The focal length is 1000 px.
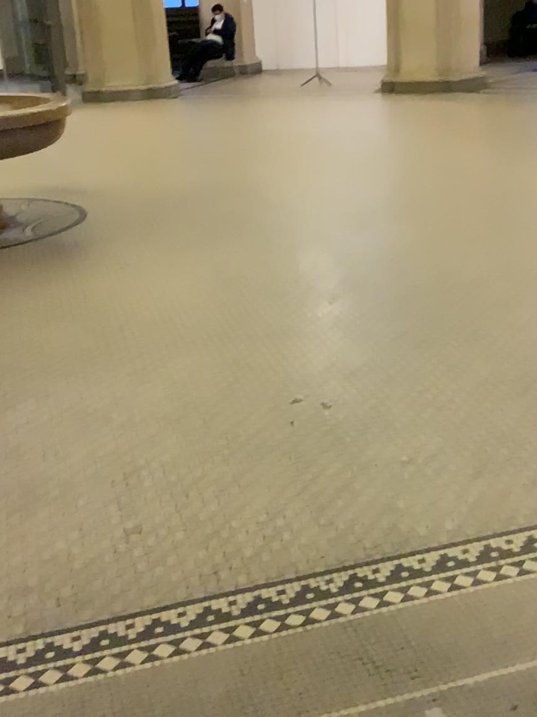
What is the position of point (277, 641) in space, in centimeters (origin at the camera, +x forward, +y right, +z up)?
(231, 2, -65)

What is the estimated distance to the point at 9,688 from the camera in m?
2.23

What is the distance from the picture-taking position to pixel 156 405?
3681 millimetres

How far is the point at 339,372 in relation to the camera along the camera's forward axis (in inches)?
152

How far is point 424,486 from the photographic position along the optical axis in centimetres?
297

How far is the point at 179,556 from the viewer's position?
269 cm

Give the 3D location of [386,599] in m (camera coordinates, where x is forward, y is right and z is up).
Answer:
(2.44, 0.29, -0.58)

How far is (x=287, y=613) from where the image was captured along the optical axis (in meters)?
2.41

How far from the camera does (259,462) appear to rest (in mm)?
3188

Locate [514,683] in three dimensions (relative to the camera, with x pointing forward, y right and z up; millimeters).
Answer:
(2103, 516, -683)

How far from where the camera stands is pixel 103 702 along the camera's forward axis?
216 centimetres

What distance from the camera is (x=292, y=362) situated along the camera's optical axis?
3988 mm
